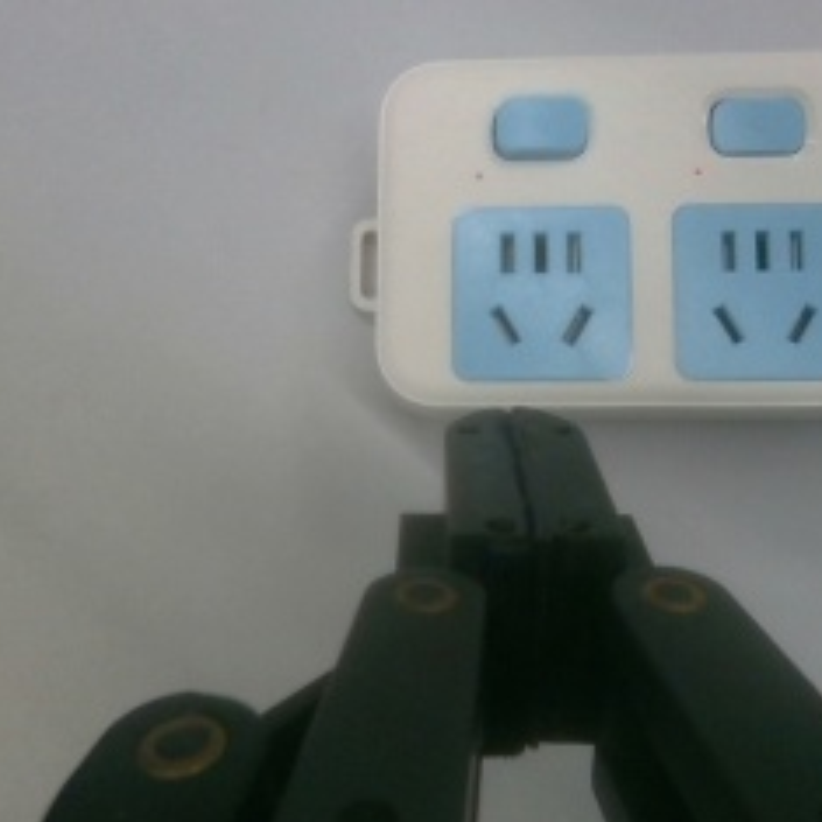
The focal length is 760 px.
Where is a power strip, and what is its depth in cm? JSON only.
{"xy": [767, 225], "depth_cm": 14.5}
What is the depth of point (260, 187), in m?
0.182
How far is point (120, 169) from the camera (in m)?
0.185
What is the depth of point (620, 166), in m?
0.148
